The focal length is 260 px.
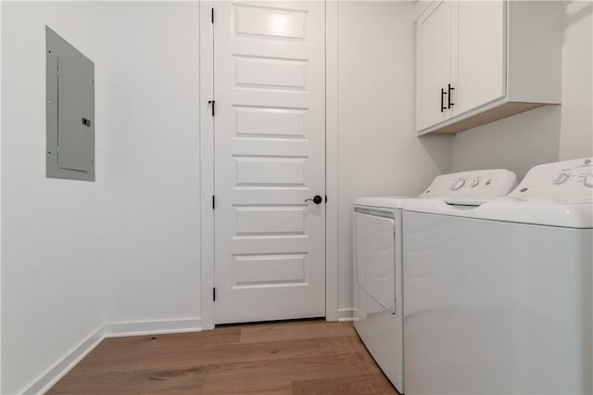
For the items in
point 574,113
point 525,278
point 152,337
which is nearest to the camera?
point 525,278

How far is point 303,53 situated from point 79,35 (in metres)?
1.38

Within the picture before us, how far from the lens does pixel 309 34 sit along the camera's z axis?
190 cm

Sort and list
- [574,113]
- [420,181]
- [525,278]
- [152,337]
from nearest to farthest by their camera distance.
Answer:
[525,278], [574,113], [152,337], [420,181]

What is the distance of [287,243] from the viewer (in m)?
1.91

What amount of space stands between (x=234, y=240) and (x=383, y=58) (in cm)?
177

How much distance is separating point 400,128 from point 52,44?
2186mm

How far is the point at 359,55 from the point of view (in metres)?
1.96

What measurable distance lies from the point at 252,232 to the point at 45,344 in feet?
3.89

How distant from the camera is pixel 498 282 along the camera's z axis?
0.71m

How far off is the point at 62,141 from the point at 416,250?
72.7 inches

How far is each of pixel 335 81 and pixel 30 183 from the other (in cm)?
187

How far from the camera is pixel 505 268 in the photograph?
70 centimetres

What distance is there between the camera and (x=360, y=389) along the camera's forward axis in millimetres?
1247

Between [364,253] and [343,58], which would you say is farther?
[343,58]

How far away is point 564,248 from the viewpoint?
0.57m

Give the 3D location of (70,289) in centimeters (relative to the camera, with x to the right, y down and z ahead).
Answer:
(-126, 51, 143)

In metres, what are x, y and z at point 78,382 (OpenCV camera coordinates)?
(-1.10, 0.93, 1.30)

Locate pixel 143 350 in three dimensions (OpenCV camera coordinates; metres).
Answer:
(-0.94, 0.93, 1.57)

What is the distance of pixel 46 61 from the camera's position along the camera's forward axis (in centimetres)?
126

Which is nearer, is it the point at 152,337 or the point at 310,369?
the point at 310,369

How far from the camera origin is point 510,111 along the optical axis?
1444 millimetres

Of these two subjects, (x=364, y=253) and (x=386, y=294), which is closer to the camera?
(x=386, y=294)
